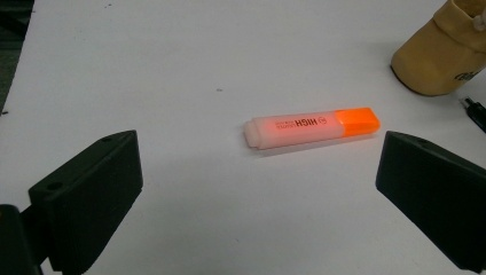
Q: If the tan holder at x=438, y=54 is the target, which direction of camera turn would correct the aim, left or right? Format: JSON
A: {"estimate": "right"}
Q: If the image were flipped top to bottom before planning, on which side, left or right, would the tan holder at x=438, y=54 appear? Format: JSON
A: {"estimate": "right"}
